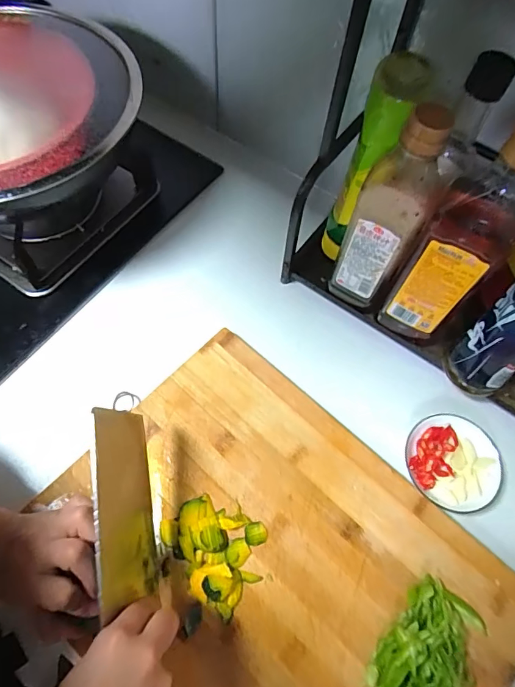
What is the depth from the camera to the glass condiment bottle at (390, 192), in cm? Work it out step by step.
Opposite edges: (452, 112), (334, 295)
Physical span across the view ≈ 21.2 cm
Span in pixels = √((452 − 334)² + (295 − 112)²) = 218 px
Focal length ≈ 430 px
Distance from the camera = focal length × physical span / span in pixels = 430 × 21.2 / 218 = 41.8 cm
